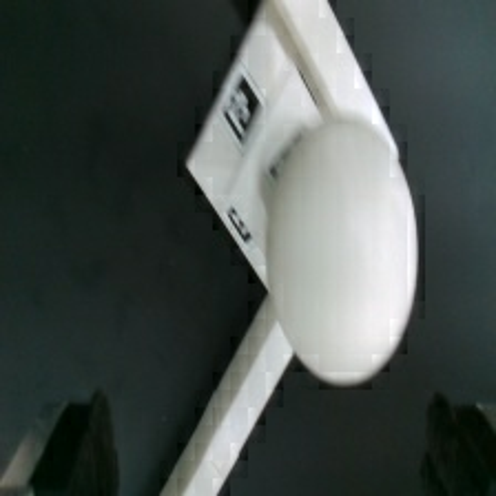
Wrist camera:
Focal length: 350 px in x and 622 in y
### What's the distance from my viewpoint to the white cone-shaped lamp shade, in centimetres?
About 13.4 centimeters

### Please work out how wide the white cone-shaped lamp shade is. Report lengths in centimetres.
About 5.8 centimeters

